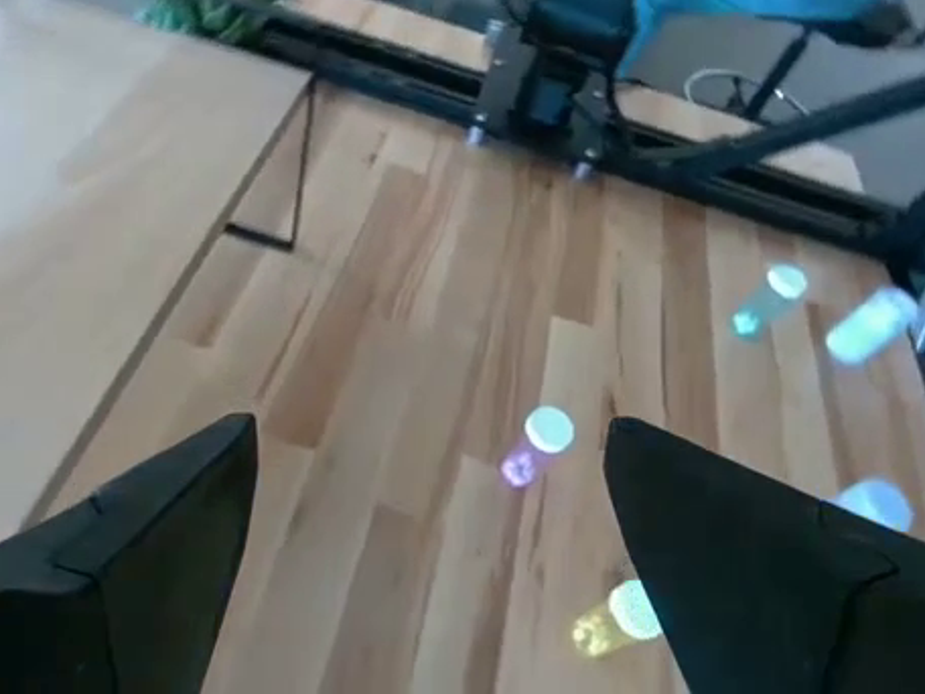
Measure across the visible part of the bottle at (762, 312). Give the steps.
Real size ≈ 6.7 cm
Opposite edges: (743, 338), (796, 268)
Size in the image = sqrt((796 - 743)^2 + (338 - 268)^2) = 88 px
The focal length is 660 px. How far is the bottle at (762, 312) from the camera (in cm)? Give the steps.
Distance = focal length * real size / size in the image = 660 * 6.7 / 88 = 50.2 cm
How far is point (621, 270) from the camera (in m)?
0.55
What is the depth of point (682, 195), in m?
0.63
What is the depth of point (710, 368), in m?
0.50
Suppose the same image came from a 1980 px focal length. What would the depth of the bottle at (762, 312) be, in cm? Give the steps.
Distance = focal length * real size / size in the image = 1980 * 6.7 / 88 = 150.8 cm
